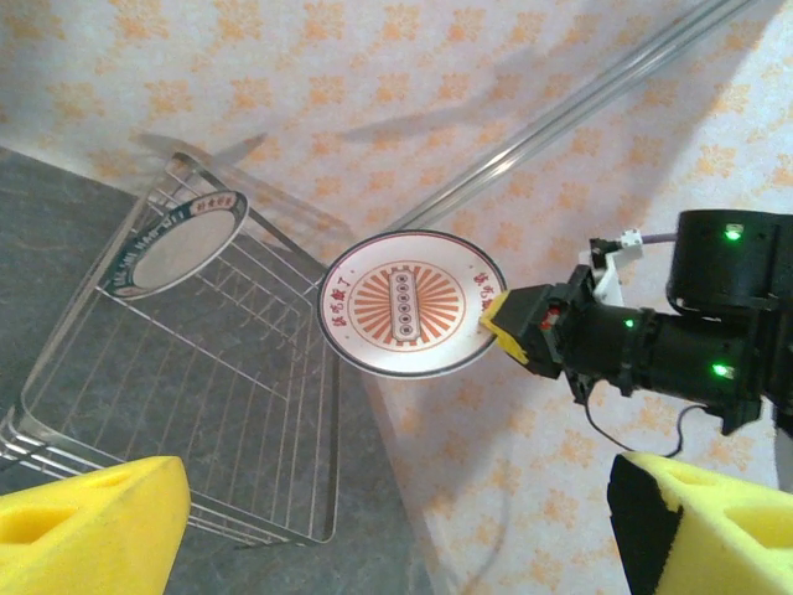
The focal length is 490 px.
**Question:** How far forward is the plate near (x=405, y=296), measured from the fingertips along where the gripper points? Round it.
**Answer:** About 35 centimetres, forward only.

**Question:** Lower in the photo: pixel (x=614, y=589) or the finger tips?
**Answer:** Pixel (x=614, y=589) is lower in the photo.

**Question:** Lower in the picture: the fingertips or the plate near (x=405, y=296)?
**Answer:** The fingertips are lower in the picture.

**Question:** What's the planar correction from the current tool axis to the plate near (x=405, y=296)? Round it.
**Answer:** It's 1 centimetre to the right and 13 centimetres down.

